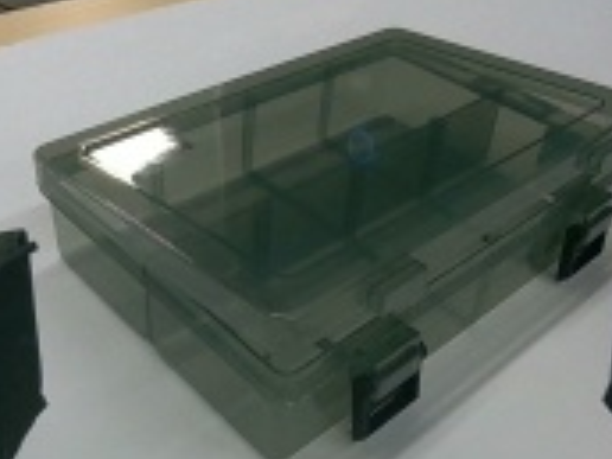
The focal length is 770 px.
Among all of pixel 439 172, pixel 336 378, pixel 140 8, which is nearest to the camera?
pixel 336 378

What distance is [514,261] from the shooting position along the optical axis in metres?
0.28

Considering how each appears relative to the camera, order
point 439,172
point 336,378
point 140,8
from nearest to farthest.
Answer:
point 336,378
point 439,172
point 140,8

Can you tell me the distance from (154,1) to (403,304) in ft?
1.40

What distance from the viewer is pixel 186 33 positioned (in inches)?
19.13

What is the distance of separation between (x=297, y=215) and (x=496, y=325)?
8.5 cm

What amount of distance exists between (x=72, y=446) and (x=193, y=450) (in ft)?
0.12

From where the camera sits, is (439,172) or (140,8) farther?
(140,8)

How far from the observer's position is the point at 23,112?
386 millimetres

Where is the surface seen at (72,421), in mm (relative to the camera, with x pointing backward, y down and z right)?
(-235, 59, -72)

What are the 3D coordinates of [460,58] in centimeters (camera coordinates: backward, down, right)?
(-35.5, -7.8, 7.0)

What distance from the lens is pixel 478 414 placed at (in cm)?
25.6

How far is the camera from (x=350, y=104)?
38.4 centimetres

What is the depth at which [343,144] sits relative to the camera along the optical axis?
0.38m

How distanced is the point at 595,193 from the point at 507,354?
0.07m

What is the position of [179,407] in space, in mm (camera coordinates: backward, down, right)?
(-244, 56, -40)

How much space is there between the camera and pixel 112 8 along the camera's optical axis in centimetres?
56.8

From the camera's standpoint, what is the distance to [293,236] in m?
0.30

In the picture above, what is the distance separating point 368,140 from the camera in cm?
39.0

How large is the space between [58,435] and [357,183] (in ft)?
0.50

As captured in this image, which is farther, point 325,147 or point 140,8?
point 140,8

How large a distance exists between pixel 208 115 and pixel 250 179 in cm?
4.0
